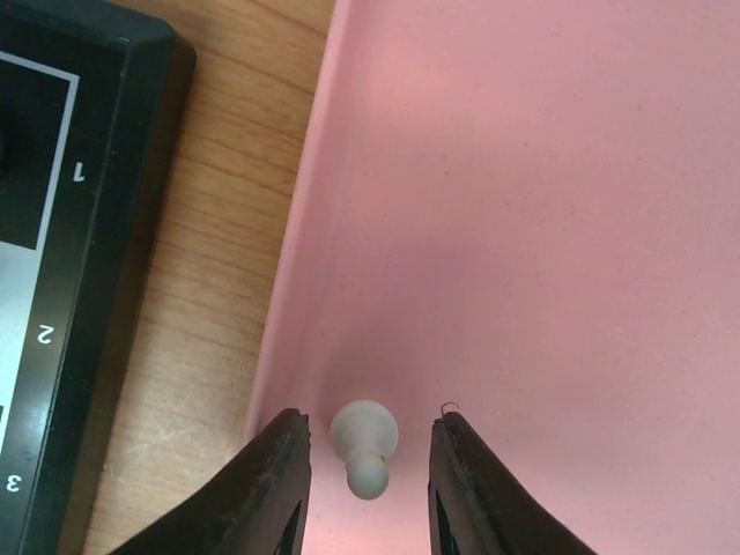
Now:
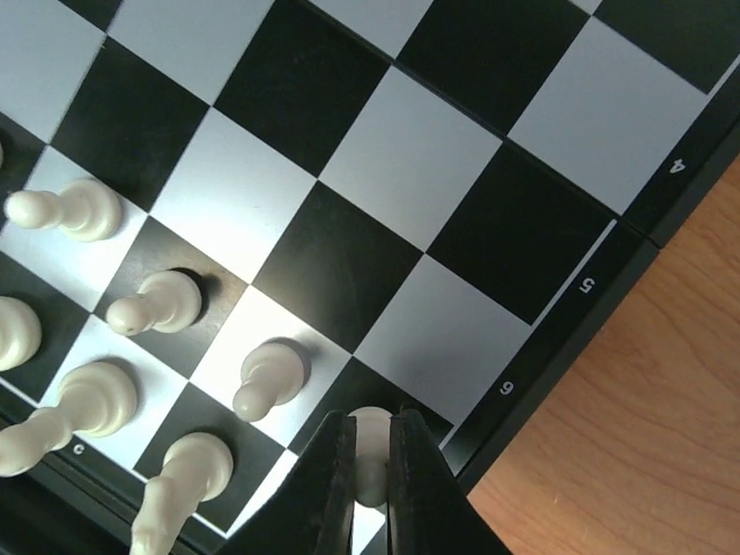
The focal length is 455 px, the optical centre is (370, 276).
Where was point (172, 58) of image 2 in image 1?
out of view
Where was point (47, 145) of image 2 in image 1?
out of view
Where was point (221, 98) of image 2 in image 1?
out of view
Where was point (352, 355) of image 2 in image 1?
out of view
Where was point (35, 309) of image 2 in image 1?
out of view
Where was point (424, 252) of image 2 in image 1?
out of view
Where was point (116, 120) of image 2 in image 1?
out of view
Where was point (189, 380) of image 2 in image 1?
out of view
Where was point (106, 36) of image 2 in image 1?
out of view
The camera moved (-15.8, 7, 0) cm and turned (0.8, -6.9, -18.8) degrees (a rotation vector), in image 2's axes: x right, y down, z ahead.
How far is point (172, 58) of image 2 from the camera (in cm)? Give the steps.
Same point in image 1: out of view, so can't triangulate
Depth by eye ≈ 10.9 cm
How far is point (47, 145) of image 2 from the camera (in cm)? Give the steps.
Same point in image 1: out of view, so can't triangulate
Depth by eye ≈ 11.5 cm
